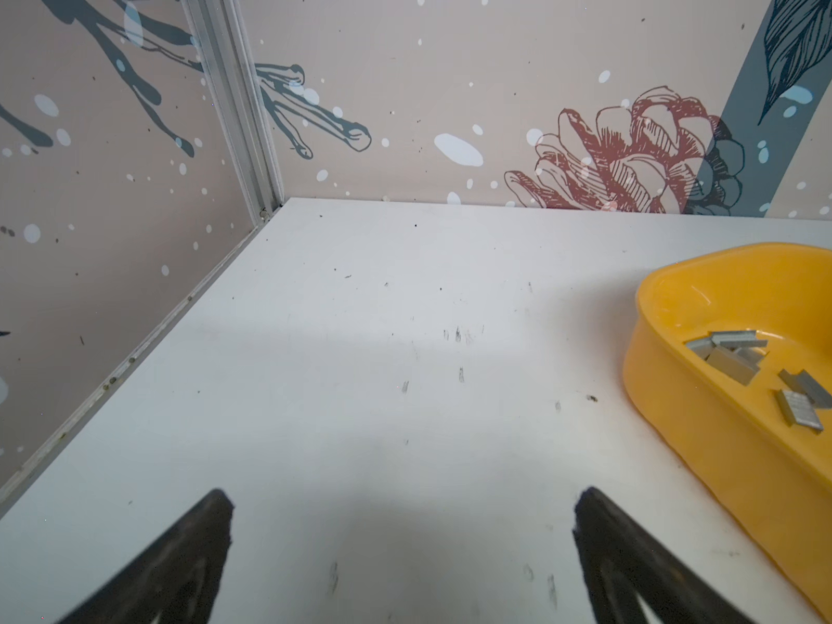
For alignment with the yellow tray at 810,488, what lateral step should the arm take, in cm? I'd say 15.0cm to the right.
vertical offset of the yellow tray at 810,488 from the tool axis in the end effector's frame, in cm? Shift 2.5cm down.
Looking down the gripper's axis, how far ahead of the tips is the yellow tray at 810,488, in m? Approx. 0.022m.
